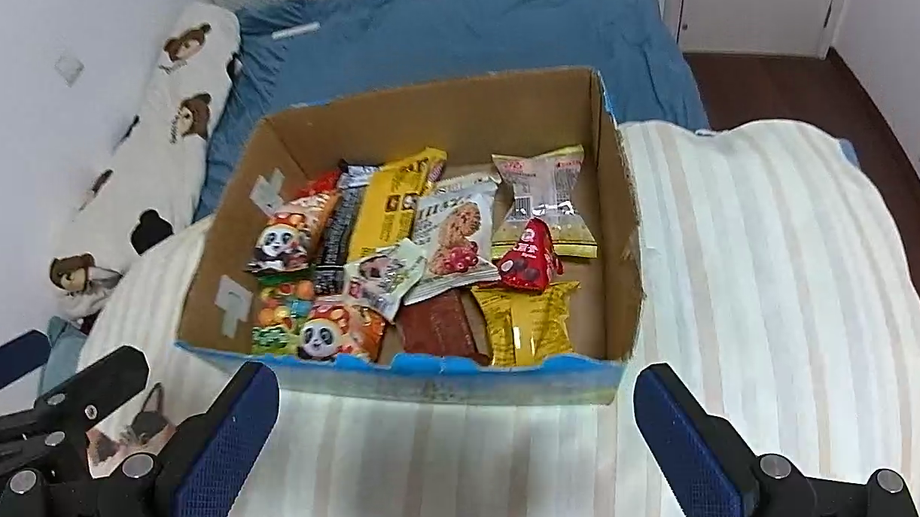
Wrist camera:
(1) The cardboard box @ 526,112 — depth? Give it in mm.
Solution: 415
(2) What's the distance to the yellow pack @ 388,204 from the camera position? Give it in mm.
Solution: 428
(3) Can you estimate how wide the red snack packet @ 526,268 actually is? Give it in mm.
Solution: 37
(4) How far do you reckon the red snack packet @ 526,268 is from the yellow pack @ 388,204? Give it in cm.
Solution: 15.3
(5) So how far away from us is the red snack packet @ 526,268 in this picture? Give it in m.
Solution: 0.343
